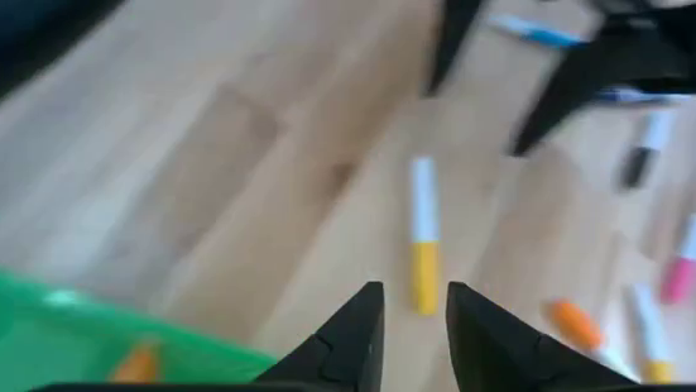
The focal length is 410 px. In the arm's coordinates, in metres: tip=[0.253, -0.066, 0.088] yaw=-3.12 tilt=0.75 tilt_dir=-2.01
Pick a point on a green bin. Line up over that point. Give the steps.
Green bin: pixel (49, 342)
Spot straight below the gripper: (323, 330)
Offset right in the picture ~ -0.107 m
Offset up in the picture ~ -0.008 m
Picture right, in the arm's axes = (cos(yaw), sin(yaw)) = (cos(-3.12), sin(-3.12)) = (-1.000, -0.022)
Picture up, in the arm's axes = (-sin(yaw), cos(yaw)) = (0.022, -1.000)
Move = offset right * picture right + offset up * picture up = -0.107 * (-1.000, -0.022) + (-0.008) * (0.022, -1.000) = (0.107, 0.010) m
Target = tip + move = (0.253, -0.066) + (0.107, 0.010) = (0.360, -0.056) m
Distance to move = sqrt(0.107**2 + 0.010**2) = 0.107 m
Lined up to begin with (within 0.02 m)? 0.107 >= 0.02, so no
